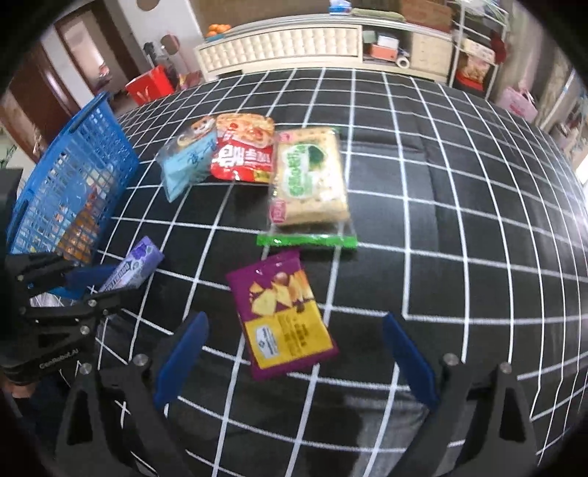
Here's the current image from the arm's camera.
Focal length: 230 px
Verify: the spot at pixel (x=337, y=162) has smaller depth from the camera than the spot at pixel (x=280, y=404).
No.
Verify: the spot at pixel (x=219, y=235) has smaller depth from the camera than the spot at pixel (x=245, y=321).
No.
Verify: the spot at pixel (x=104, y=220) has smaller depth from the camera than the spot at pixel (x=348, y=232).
No.
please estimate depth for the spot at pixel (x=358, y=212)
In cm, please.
15.9 cm.
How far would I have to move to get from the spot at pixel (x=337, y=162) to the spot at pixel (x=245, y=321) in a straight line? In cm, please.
13.2 cm.
